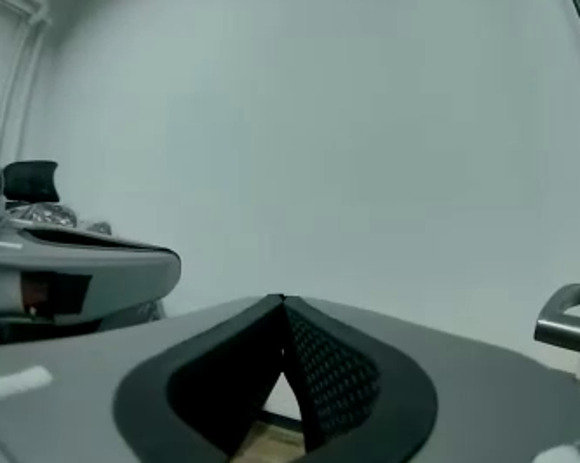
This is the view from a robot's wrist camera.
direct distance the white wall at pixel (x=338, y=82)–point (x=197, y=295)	106.6 cm
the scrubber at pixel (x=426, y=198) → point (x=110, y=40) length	not found
